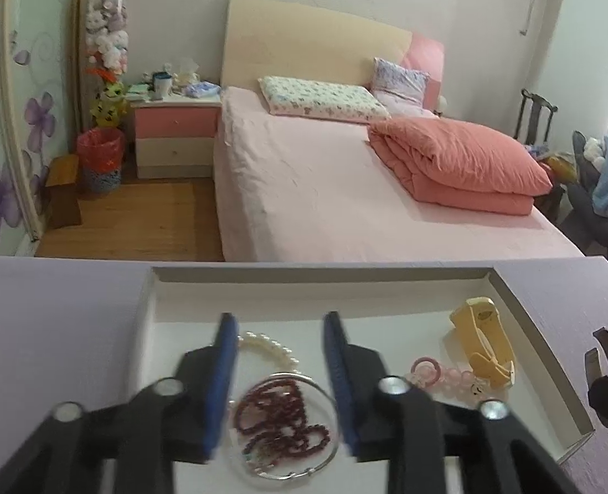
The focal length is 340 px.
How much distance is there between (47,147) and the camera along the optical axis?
125.3 centimetres

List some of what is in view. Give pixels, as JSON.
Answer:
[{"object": "thin silver bangle", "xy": [320, 466]}, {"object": "dark red bead strand", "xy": [282, 418]}]

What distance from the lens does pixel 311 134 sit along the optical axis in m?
1.44

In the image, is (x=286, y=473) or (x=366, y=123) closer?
(x=286, y=473)

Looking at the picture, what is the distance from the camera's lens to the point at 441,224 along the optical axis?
107.7cm

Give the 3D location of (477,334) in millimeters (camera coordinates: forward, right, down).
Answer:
(241, 139, 70)

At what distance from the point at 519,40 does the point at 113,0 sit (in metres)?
2.97

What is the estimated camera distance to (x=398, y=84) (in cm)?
190.7

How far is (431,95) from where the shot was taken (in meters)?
2.10

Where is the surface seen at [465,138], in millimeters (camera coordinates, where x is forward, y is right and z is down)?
(1141, 617, -406)

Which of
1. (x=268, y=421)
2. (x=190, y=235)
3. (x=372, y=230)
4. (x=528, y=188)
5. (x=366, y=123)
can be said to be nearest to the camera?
(x=268, y=421)

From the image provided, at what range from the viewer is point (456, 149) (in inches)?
42.67

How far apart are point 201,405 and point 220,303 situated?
0.18 m

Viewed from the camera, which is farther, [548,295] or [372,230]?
[372,230]

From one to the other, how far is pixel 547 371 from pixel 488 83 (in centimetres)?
280.5

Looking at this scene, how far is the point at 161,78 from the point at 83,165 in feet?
2.01

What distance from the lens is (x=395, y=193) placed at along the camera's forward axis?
1166 mm

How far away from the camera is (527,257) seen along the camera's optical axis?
3.358ft
